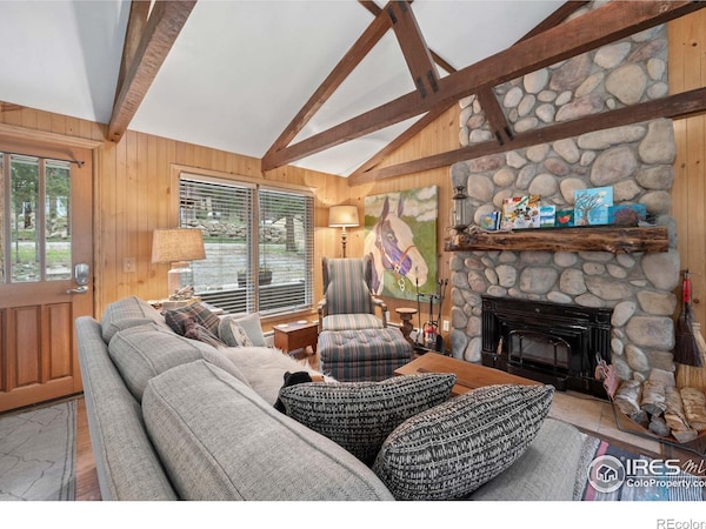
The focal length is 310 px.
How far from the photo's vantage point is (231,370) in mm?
1189

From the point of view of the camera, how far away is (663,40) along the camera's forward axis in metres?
2.29

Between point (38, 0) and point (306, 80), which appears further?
point (306, 80)

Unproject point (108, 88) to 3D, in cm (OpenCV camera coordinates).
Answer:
(-189, -136, 244)

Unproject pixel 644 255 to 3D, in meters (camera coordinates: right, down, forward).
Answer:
(2.15, -0.06, 2.29)

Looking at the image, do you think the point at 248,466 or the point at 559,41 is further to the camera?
the point at 559,41

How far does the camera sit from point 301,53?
2.52 metres

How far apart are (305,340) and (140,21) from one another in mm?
2759

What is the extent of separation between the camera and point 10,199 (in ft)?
7.69

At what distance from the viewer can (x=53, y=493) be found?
1.58 m

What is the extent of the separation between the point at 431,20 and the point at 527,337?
2795 mm

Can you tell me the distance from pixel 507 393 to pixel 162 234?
9.16 ft

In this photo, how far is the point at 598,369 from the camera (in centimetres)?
215

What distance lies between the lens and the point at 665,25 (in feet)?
7.53

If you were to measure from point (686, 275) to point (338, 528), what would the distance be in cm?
294

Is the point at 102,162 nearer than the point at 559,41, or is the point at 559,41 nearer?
the point at 559,41

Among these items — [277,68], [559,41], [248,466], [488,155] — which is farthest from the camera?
[488,155]

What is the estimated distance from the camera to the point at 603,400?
95.6 inches

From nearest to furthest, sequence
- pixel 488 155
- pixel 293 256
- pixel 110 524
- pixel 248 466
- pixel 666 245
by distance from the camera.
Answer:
pixel 248 466 < pixel 110 524 < pixel 666 245 < pixel 488 155 < pixel 293 256

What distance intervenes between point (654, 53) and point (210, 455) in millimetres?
3598

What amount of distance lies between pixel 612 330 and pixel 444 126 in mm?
2587

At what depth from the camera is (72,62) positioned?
86.4 inches

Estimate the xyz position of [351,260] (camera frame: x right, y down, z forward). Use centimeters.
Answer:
(-2, -5, 362)
